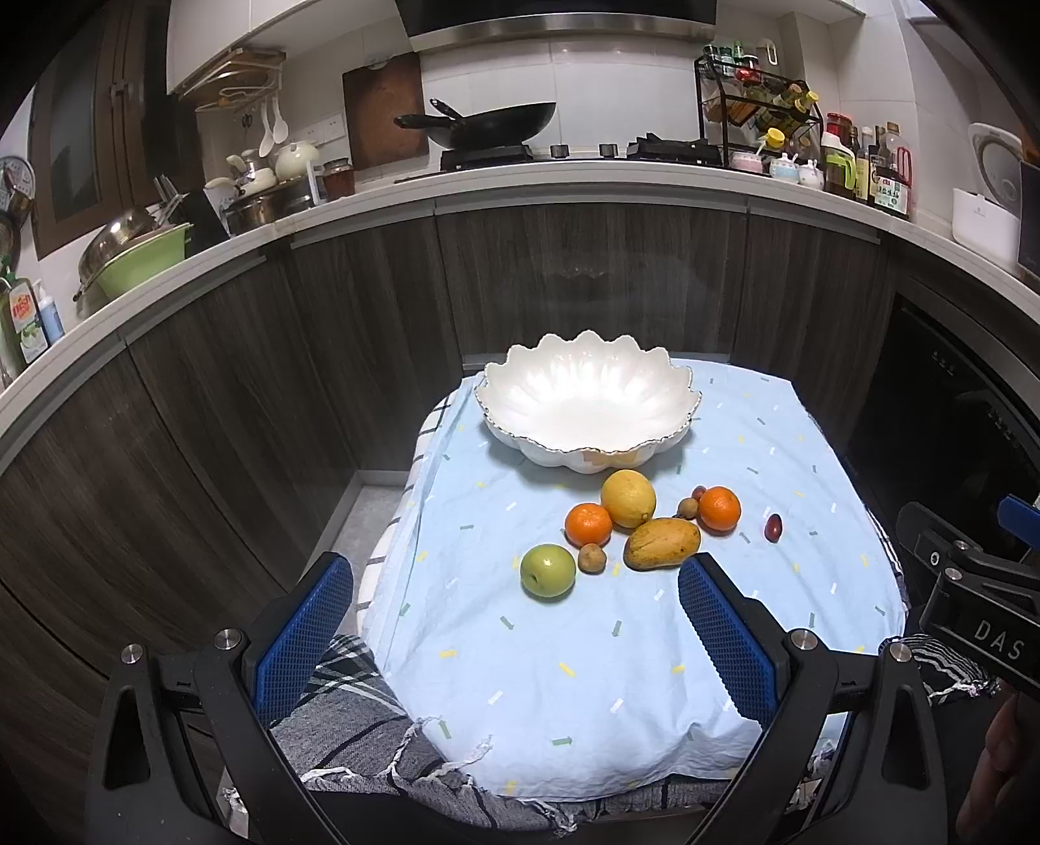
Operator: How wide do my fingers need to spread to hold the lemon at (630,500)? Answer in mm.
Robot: 50
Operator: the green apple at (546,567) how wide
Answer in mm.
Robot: 49
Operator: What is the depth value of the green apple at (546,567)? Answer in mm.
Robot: 324
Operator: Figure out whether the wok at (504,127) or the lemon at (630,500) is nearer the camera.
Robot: lemon
